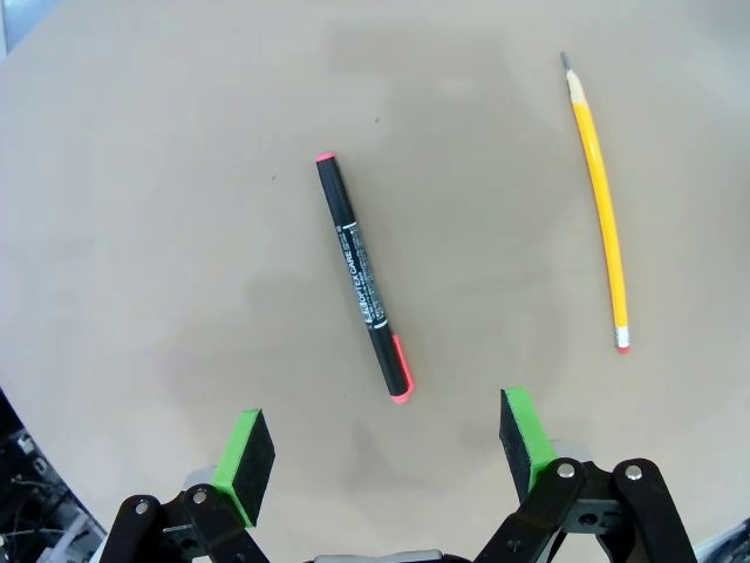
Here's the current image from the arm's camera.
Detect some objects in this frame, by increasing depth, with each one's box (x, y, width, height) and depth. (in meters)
1. yellow pencil: [561, 53, 68, 300], 0.169 m
2. black marker pen: [316, 152, 98, 251], 0.216 m

